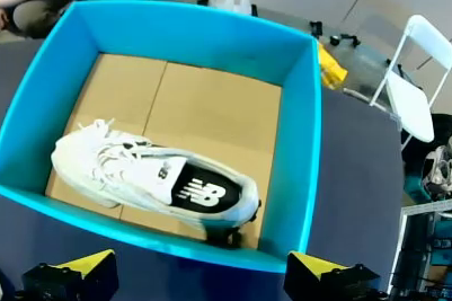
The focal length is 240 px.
If the black foam insole and the shoe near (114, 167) swapped places, would the black foam insole end up farther right in the picture?

no

Suppose something hits the shoe on the side next to the black foam insole. Does the shoe move left or right in the image?

left

